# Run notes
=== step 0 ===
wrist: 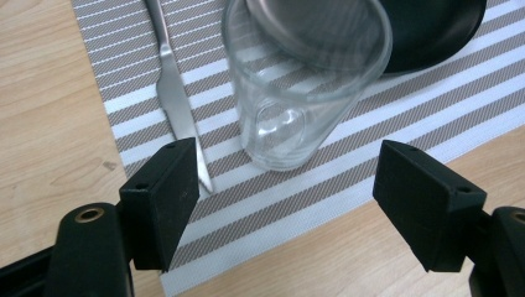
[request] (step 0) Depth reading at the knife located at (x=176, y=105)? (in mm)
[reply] 204 mm
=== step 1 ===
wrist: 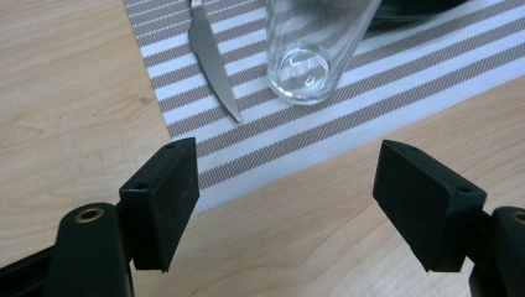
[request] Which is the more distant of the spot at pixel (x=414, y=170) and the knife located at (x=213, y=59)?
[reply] The knife located at (x=213, y=59)
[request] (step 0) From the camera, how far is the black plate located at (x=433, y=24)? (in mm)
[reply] 219 mm
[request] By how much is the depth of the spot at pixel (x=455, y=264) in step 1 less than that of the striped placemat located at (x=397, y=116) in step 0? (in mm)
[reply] 135 mm
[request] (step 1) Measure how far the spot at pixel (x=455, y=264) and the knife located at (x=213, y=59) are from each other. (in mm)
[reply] 202 mm
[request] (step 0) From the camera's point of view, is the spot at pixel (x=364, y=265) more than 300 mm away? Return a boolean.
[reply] False
